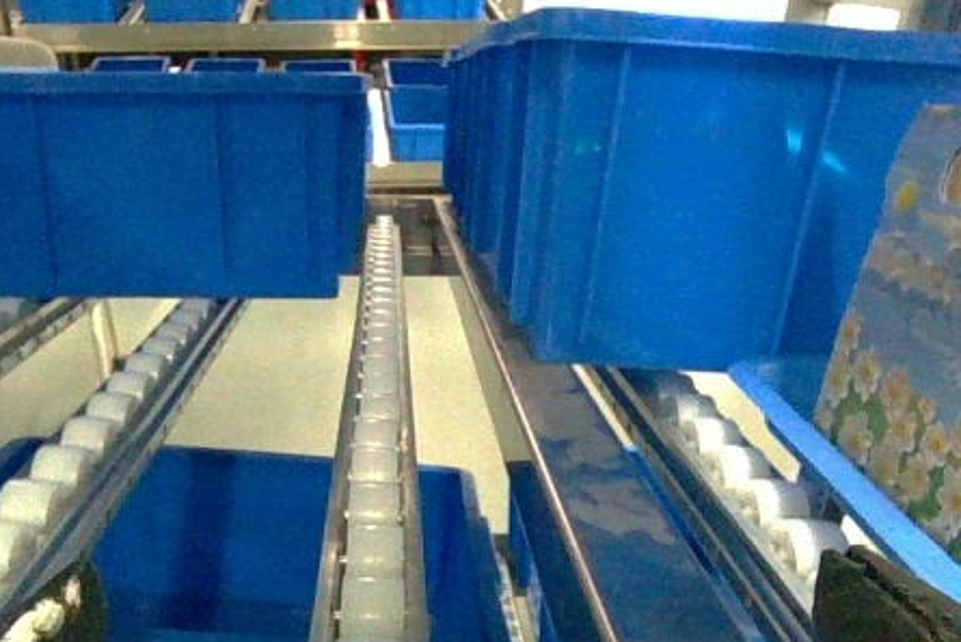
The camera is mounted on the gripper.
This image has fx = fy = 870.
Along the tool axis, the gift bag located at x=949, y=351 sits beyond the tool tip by 19cm.
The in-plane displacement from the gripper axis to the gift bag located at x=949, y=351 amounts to 18cm to the right and 7cm down.
